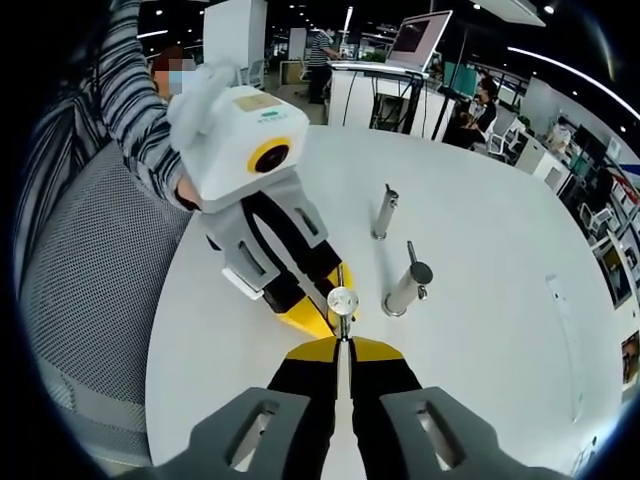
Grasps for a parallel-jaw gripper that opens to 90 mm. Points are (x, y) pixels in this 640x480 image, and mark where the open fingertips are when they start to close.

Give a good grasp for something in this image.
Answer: [[398, 253], [413, 319]]

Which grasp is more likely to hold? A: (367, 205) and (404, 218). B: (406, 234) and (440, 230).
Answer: A

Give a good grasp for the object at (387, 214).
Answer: [[367, 214], [399, 213]]

